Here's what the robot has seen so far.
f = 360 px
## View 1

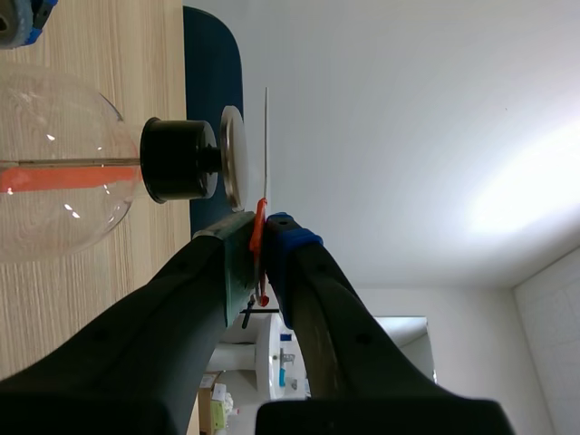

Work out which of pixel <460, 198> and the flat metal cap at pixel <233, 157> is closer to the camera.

flat metal cap at pixel <233, 157>

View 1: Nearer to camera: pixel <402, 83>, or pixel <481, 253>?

pixel <402, 83>

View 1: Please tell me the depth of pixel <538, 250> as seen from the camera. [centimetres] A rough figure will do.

207

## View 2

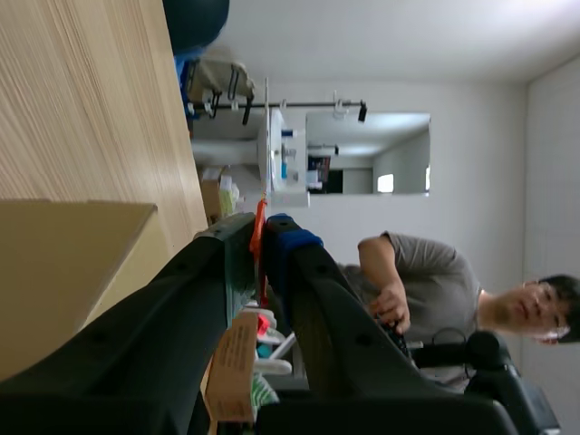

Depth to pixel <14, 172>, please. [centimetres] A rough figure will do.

22

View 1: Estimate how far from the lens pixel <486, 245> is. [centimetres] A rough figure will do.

203

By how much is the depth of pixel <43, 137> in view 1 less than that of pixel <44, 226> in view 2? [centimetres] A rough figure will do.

3

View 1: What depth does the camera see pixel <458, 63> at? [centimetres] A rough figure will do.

107

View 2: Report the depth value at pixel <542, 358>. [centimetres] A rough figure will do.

232

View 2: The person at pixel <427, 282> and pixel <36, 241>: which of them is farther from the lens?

person at pixel <427, 282>

